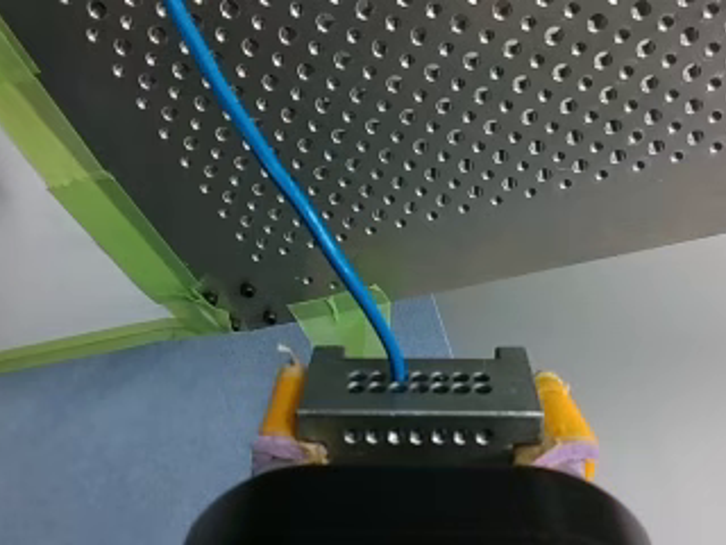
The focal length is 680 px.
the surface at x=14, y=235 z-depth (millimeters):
457
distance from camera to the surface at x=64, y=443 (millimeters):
683
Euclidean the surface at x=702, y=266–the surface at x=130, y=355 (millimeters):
614
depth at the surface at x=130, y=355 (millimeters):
649
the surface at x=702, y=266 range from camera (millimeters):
753
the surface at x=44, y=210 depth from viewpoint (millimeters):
436
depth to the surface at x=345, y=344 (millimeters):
498
